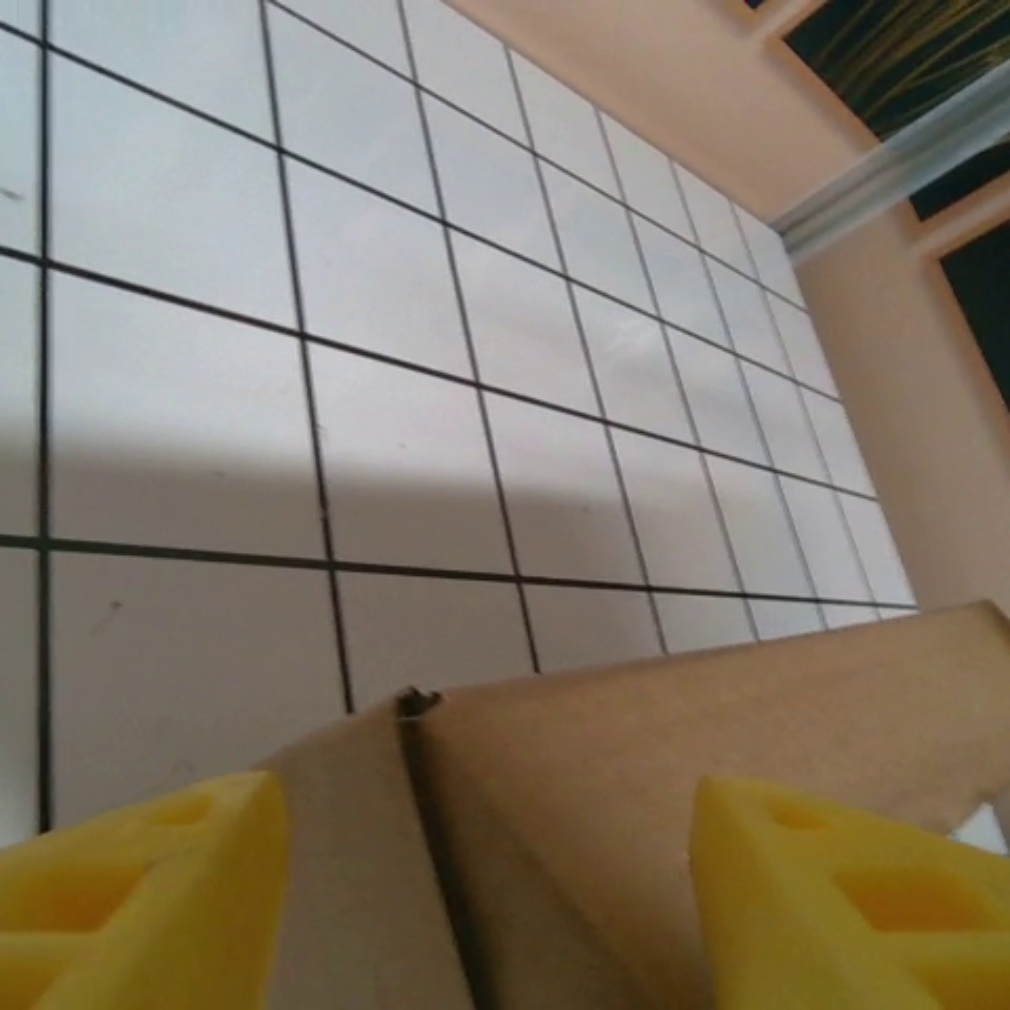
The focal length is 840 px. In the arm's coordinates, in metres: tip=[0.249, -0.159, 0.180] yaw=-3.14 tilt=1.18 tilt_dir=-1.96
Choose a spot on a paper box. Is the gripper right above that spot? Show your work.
Paper box: at (649, 758)
Where the gripper would land: (389, 836)
Error right in the image ~ 0.038 m
Error up in the image ~ 0.014 m
Image right, in the arm's axes = (cos(yaw), sin(yaw)) = (cos(-3.14), sin(-3.14)) = (-1.000, -0.002)
Image up, in the arm's axes = (-sin(yaw), cos(yaw)) = (0.002, -1.000)
Move = error right * image right + error up * image up = 0.038 * (-1.000, -0.002) + 0.014 * (0.002, -1.000) = (-0.038, -0.014) m
Target = tip + move = (0.249, -0.159) + (-0.038, -0.014) = (0.211, -0.173) m
Distance to move = sqrt((-0.038)**2 + (-0.014)**2) = 0.040 m
Lined up (within 0.02 m)? 0.040 >= 0.02, so no
